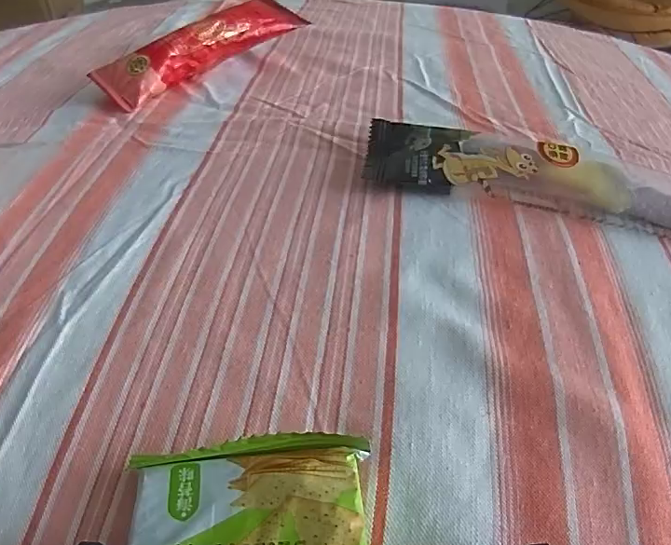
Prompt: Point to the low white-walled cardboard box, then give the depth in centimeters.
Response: The camera can't see the low white-walled cardboard box from here.

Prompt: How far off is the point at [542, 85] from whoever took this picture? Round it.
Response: The point at [542, 85] sits about 34 cm away.

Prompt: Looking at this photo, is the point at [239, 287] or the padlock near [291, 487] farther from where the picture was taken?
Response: No padlock in view, so I can't say.

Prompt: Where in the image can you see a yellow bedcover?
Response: I can't spot any yellow bedcover.

